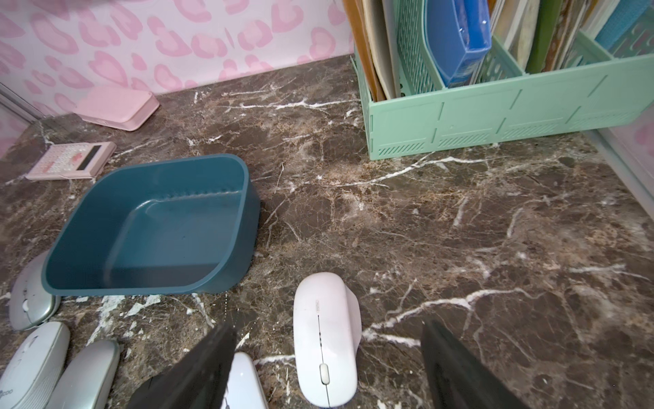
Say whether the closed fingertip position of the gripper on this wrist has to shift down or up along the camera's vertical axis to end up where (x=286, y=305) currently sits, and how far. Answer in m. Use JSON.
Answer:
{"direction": "down", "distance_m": 0.056}

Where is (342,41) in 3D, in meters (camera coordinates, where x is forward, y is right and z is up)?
(0.500, 0.040, 0.335)

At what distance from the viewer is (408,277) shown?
25.3 cm

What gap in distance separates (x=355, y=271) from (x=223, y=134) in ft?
1.116

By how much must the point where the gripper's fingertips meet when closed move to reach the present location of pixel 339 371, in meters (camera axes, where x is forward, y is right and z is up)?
(0.108, 0.013, -0.087)

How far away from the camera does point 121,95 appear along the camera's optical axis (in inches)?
20.01

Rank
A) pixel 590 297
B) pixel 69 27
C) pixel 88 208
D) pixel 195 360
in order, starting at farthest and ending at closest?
pixel 69 27 > pixel 88 208 > pixel 590 297 > pixel 195 360

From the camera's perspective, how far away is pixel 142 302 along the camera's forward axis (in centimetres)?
29.7

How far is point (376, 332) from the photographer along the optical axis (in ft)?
0.767

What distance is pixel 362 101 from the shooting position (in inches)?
14.64

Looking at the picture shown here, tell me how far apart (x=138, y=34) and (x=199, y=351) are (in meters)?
0.652

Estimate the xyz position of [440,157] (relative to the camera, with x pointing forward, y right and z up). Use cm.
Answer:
(31.8, 16.1, 6.2)

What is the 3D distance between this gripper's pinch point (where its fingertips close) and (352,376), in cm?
14.3

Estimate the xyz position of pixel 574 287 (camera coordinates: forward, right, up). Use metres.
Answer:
(0.222, 0.244, -0.074)

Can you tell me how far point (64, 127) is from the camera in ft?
1.803

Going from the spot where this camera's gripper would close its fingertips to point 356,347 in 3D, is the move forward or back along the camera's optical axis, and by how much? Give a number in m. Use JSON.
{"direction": "forward", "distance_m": 0.130}

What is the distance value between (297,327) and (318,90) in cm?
38.2

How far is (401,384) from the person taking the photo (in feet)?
0.692

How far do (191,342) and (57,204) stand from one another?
1.330 feet

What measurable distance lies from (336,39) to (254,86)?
202 millimetres

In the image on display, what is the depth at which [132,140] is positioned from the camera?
473mm

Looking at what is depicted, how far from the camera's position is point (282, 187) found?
34.3 cm

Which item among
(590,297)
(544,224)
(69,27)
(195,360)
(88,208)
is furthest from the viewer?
(69,27)

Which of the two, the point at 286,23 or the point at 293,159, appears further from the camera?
the point at 286,23

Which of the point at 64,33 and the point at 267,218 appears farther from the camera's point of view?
the point at 64,33

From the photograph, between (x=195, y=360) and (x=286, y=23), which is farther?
(x=286, y=23)

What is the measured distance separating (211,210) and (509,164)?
0.417m
